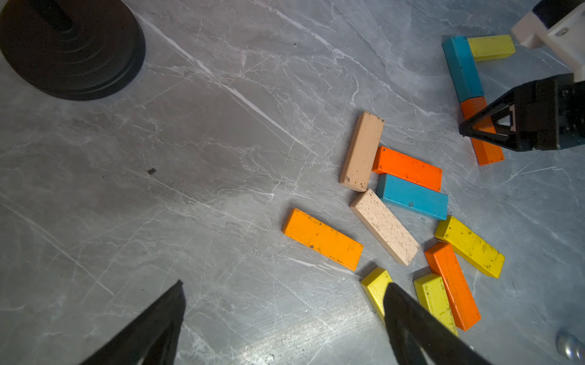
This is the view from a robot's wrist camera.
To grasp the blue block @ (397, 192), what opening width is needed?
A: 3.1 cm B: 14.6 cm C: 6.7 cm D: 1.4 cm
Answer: A
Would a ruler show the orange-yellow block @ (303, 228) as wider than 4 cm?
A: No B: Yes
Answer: A
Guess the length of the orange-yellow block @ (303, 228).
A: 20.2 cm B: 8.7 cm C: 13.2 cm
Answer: B
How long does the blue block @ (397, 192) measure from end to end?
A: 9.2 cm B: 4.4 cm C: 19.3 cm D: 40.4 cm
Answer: A
